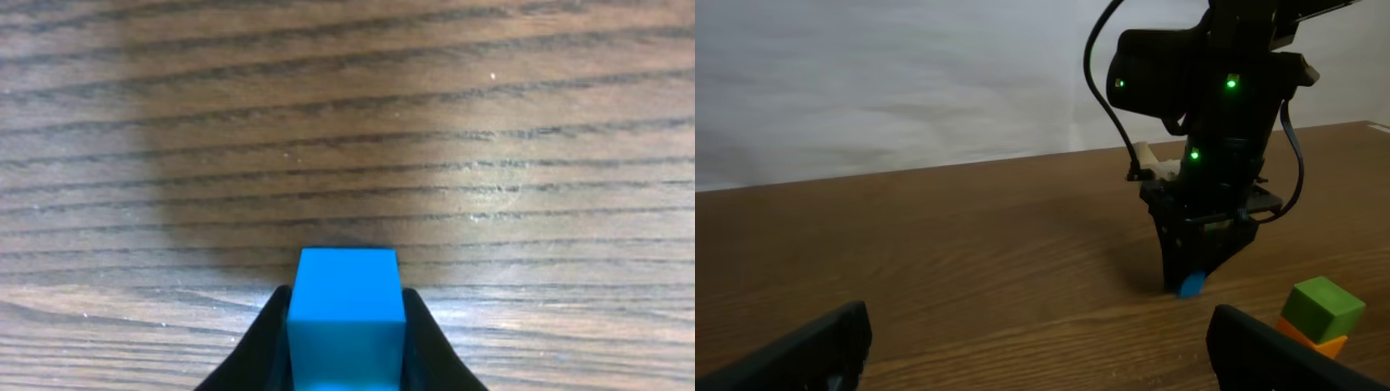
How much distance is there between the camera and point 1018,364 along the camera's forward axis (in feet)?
0.939

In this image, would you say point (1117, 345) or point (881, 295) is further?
point (881, 295)

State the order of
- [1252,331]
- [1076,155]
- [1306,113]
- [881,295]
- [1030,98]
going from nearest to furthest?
1. [1252,331]
2. [881,295]
3. [1030,98]
4. [1076,155]
5. [1306,113]

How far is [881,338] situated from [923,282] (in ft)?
0.246

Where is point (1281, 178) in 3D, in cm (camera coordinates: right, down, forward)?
(41.3, -3.0, 58.5)

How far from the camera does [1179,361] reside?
0.947 ft

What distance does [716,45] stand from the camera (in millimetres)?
472

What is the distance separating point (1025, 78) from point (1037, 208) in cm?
24.0

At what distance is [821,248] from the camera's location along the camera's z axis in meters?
0.424

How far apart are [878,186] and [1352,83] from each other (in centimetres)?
103.9

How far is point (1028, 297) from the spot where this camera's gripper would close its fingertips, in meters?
0.264

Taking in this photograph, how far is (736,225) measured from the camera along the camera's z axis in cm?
46.5

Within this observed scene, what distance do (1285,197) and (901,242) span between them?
0.557 metres

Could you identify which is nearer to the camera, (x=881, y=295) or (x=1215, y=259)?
(x=1215, y=259)

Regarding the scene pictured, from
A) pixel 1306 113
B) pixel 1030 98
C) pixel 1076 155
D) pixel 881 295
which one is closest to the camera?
pixel 881 295

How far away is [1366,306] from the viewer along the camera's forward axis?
0.340 m

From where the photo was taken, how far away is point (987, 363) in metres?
0.287

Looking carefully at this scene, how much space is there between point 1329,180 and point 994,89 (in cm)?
58.6

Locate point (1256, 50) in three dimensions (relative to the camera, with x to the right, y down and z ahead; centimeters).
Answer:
(14.0, -9.2, 22.0)

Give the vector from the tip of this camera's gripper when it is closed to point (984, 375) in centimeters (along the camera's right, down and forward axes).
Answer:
(-4.0, 10.6, 18.2)

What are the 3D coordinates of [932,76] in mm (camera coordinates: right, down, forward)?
(-163, -191, 561)

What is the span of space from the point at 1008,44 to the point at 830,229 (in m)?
0.384

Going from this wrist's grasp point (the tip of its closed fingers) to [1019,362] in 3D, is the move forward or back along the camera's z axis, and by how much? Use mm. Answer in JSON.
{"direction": "forward", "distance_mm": 192}

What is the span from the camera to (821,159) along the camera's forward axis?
57.8cm

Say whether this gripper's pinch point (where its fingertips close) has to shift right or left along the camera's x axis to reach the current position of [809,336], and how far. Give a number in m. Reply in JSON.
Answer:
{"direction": "left", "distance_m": 0.049}

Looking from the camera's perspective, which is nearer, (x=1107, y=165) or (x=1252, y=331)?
(x=1252, y=331)

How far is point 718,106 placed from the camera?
1.658 ft
